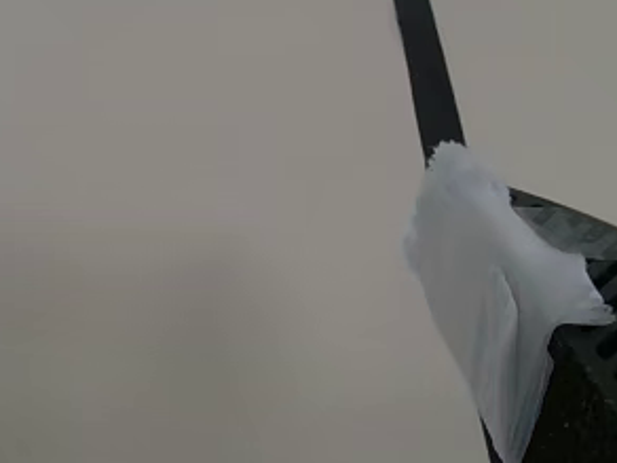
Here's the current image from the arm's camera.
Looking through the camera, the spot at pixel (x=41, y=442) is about 279 millimetres away.
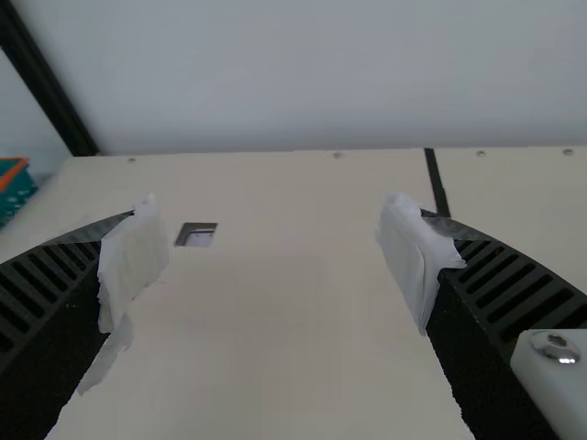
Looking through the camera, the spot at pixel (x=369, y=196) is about 593 millimetres away.
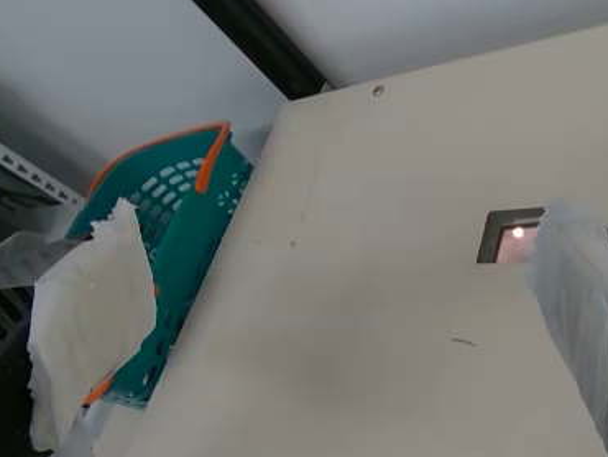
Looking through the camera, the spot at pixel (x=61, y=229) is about 1352 millimetres away.
